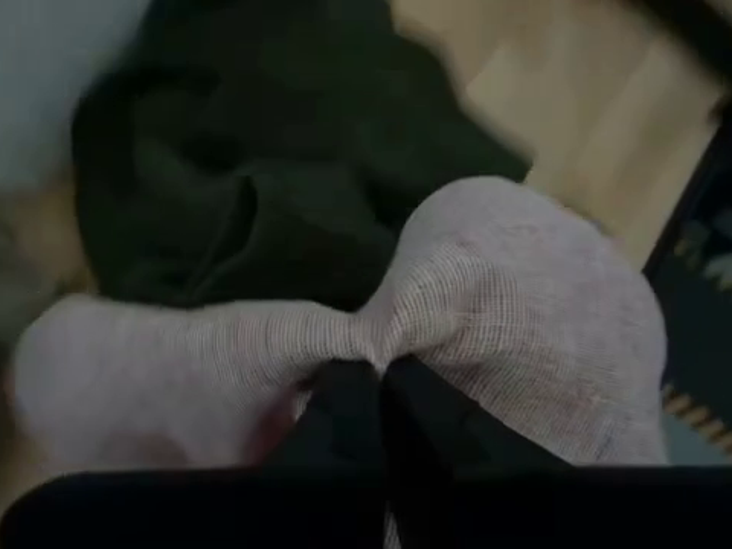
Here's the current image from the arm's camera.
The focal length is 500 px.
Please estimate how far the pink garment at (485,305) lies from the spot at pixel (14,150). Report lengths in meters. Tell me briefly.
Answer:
Around 0.281 meters.
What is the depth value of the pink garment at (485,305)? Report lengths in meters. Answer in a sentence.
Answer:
It's roughly 0.114 meters from the lens.
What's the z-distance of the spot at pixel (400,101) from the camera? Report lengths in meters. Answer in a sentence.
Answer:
That's 0.368 meters.
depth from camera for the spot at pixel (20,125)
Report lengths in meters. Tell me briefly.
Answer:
0.253 meters.
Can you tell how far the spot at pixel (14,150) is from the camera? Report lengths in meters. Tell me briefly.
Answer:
Estimated at 0.264 meters.
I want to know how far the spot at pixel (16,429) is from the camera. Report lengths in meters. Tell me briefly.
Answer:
Roughly 0.293 meters.
